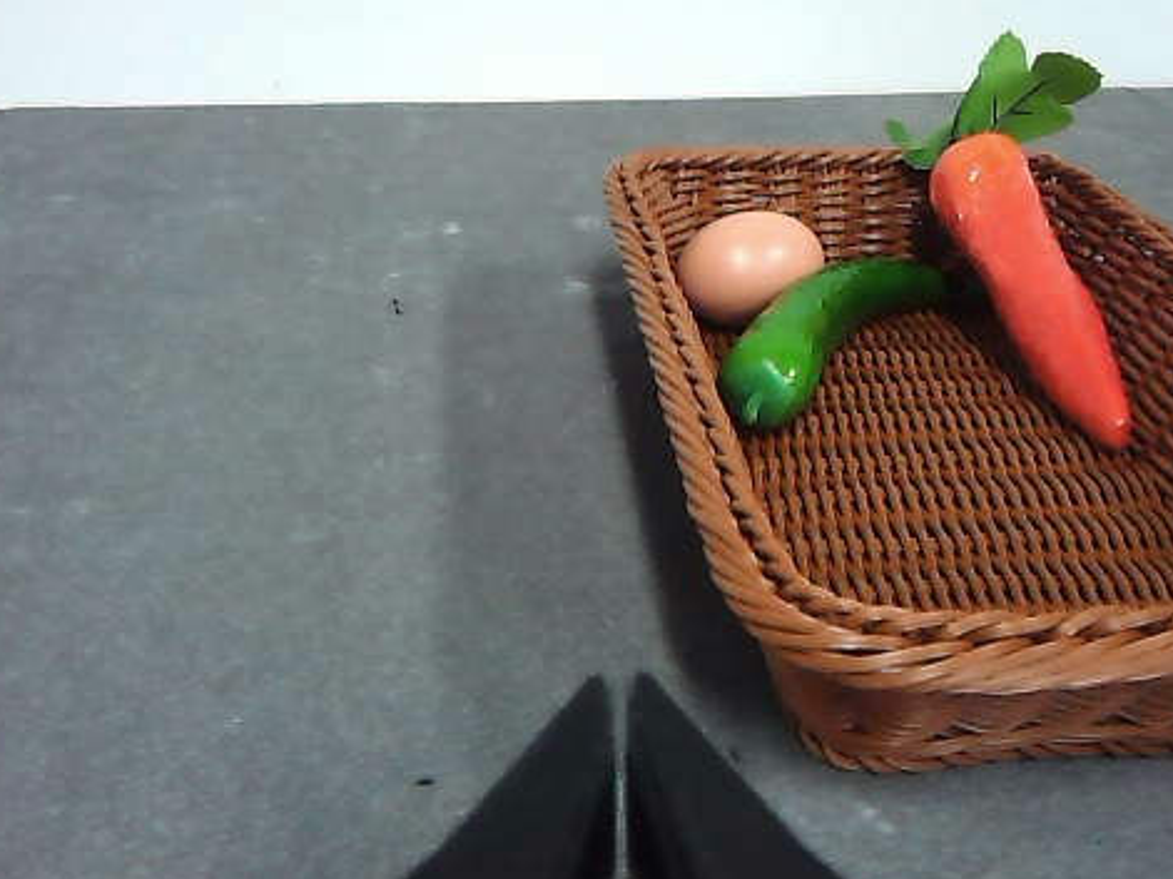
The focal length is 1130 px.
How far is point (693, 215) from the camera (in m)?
0.46
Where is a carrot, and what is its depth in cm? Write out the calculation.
Position in the image: (982, 185)
Edge pixels: (999, 314), (1077, 276)
Size in pixels = √((1077 - 999)² + (314 - 276)²) = 87 px
Physical size ≈ 3.0 cm
Distance from the camera = focal length × physical size / size in pixels = 1130 × 3.0 / 87 = 39.0 cm
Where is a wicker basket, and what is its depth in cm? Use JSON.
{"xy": [965, 583], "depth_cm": 31.8}
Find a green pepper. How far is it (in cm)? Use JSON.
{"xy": [770, 372], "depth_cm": 35.7}
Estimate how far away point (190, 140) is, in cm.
63.9
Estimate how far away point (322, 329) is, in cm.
45.6
